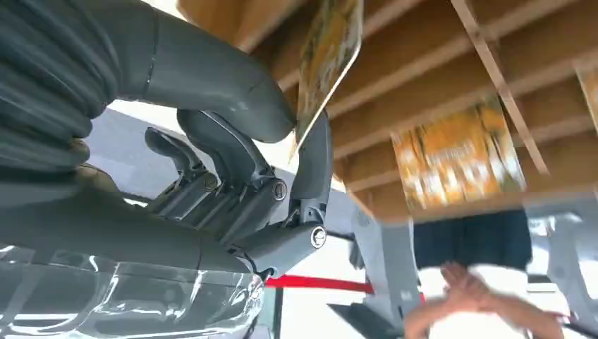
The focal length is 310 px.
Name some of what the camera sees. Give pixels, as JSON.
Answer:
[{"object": "yellow printed card", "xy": [328, 53]}]

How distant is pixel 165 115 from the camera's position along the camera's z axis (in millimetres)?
345

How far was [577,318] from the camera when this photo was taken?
8.929 ft

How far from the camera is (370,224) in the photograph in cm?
144.5

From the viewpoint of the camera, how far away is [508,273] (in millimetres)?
910

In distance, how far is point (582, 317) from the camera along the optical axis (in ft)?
8.776
